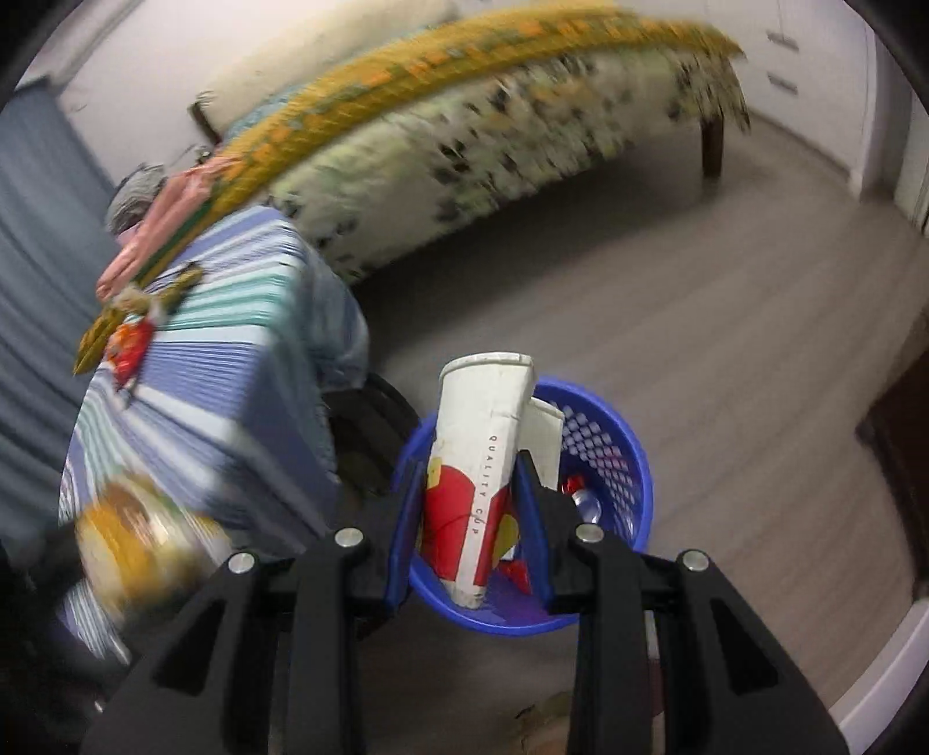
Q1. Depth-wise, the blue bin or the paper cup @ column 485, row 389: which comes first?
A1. the paper cup

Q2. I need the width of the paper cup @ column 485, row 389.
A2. around 27 millimeters

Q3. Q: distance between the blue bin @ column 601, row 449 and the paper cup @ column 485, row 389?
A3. around 311 millimeters

